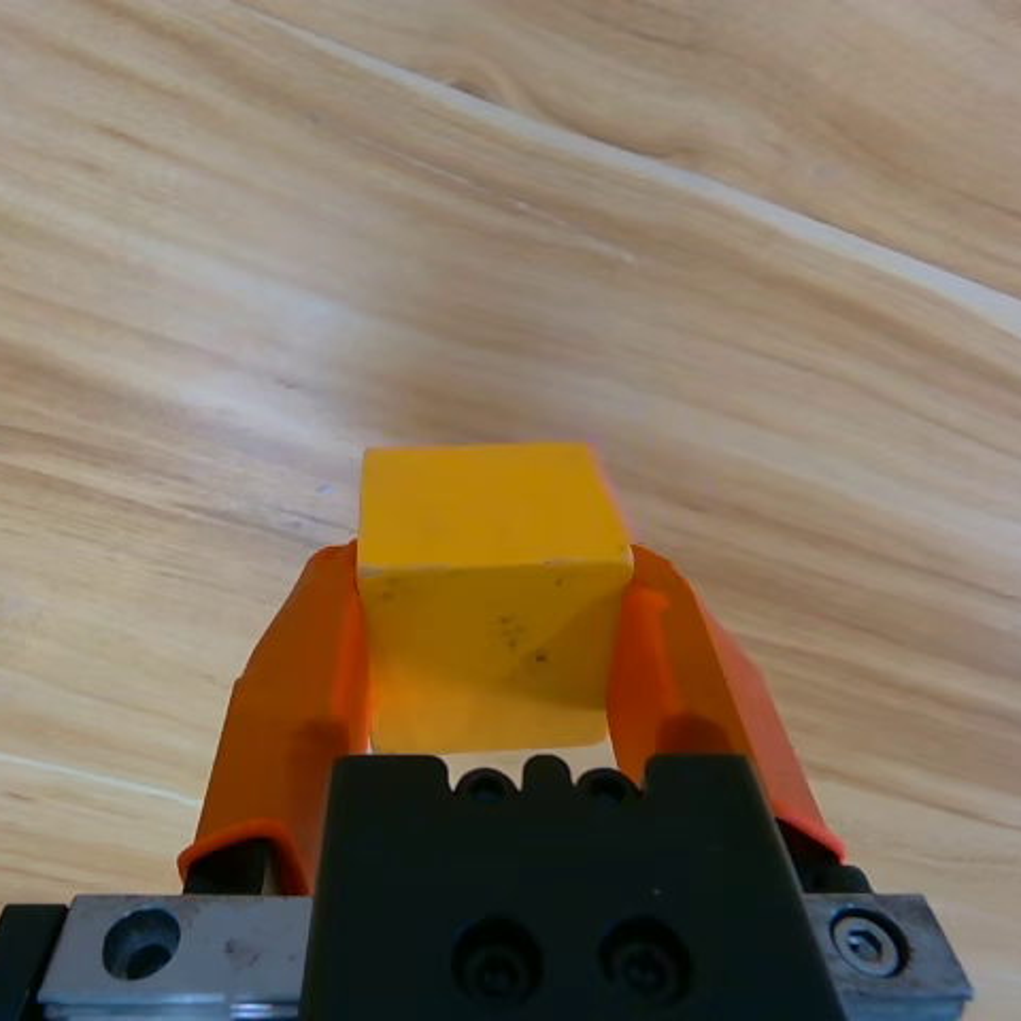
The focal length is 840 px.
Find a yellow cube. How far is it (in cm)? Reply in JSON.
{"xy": [490, 547], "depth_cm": 12.6}
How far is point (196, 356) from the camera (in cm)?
21.4
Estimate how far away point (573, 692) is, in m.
0.139
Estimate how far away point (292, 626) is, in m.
0.118
